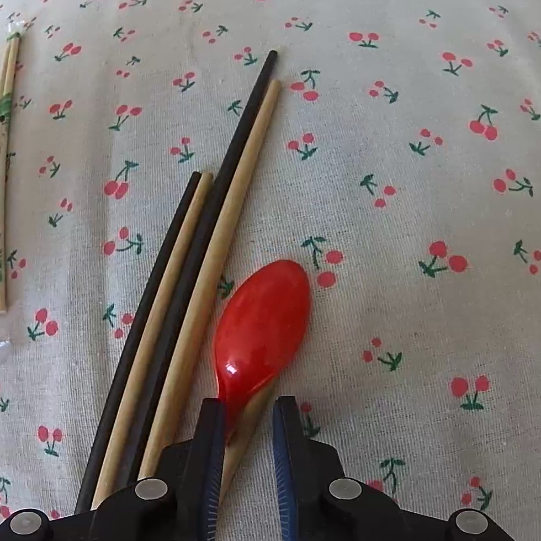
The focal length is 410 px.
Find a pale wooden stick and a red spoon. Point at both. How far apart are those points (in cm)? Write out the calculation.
Pale wooden stick: pixel (175, 392), depth ≈ 12.7 cm
Red spoon: pixel (264, 320), depth ≈ 12.1 cm
Gap in the image plane ≈ 3.7 cm
Depth gap = 12.7 - 12.1 = 0.6 cm
Distance = √(gap in the image plane² + depth gap²) = √(3.7² + 0.6²) = 3.7 cm
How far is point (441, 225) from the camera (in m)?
0.129
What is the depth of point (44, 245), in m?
0.155
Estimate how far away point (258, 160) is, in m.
0.146
